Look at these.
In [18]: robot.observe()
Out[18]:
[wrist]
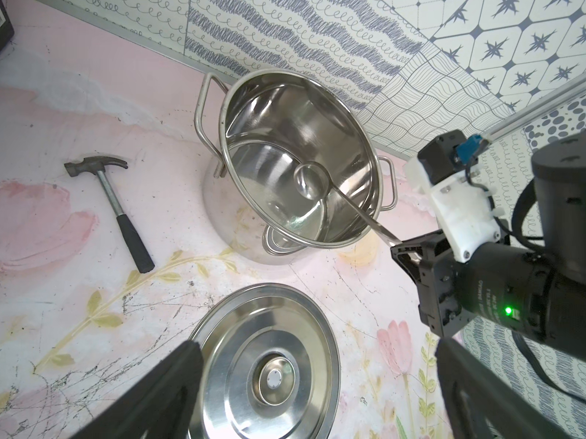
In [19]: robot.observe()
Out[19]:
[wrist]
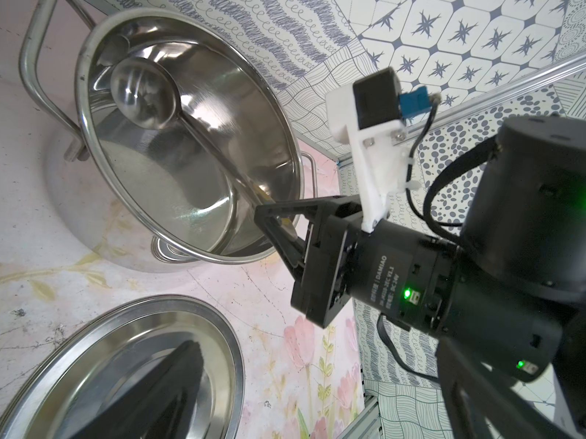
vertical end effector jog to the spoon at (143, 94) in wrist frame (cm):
up: 7.5
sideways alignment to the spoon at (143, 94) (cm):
left: 20.2
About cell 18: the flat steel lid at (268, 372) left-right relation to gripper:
left
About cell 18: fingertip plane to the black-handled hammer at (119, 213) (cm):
24.1
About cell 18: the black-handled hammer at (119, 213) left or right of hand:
left
